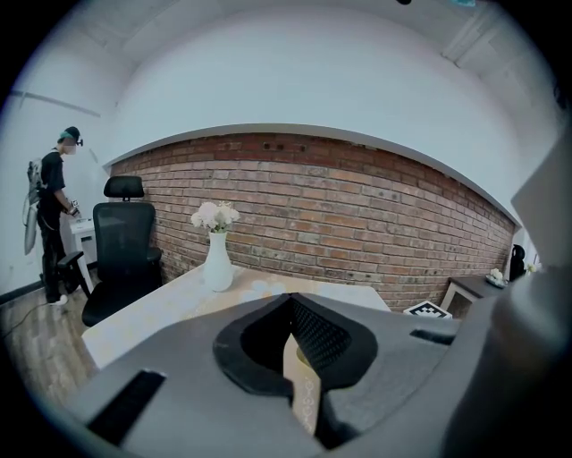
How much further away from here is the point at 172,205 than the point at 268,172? approximately 113 millimetres
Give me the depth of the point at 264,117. approximately 522 millimetres
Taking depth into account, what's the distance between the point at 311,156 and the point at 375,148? approximately 373 millimetres
